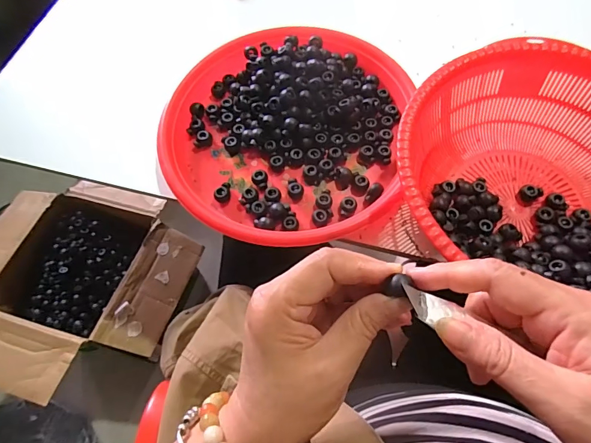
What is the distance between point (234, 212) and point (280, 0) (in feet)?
0.988

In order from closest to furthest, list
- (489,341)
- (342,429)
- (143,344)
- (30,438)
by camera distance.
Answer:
1. (489,341)
2. (342,429)
3. (143,344)
4. (30,438)

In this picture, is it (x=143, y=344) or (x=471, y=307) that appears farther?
(x=143, y=344)

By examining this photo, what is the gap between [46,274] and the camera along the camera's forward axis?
0.634m

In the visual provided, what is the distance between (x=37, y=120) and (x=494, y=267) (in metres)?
0.548

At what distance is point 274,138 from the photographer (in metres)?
0.394

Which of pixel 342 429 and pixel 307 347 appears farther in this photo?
pixel 342 429

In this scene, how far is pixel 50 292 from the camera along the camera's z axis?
0.625 metres

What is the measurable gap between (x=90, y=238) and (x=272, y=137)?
427 mm

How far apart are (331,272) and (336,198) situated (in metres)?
0.181

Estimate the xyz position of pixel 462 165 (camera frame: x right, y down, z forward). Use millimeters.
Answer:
(158, -53, 376)

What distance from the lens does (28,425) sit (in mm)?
751

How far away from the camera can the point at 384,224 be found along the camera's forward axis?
37.2 cm

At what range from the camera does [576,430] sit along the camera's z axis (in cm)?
15.5

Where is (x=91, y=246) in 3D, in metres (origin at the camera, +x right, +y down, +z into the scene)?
(-0.323, 0.039, 0.665)

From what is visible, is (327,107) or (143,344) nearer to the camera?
(327,107)

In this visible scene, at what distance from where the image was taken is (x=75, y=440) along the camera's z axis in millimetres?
734

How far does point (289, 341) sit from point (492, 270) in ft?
0.338

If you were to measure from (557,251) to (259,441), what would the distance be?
0.267 meters

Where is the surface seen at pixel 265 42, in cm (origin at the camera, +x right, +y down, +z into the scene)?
(-3.3, -19.4, 43.6)

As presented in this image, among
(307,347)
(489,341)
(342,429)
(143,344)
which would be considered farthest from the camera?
(143,344)

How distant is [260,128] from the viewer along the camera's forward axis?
1.302 ft

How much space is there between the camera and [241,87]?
416 mm
